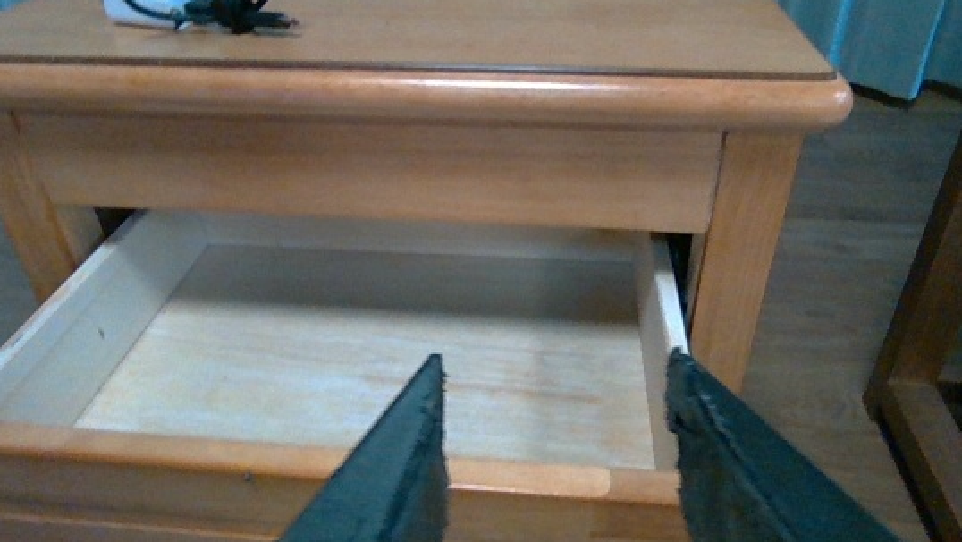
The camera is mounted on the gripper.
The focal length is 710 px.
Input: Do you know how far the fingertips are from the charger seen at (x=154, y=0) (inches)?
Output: 14.8 inches
